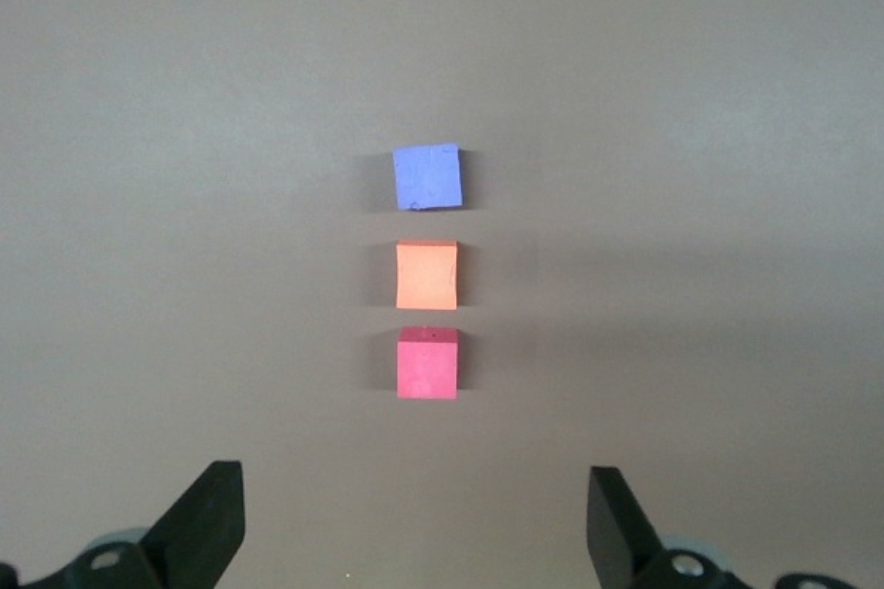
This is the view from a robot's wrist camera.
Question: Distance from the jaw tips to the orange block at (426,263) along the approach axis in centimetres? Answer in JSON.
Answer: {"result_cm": 42.0}

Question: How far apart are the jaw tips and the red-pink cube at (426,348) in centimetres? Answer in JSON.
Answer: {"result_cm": 42.4}

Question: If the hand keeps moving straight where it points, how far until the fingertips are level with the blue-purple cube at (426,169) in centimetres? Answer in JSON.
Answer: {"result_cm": 40.7}

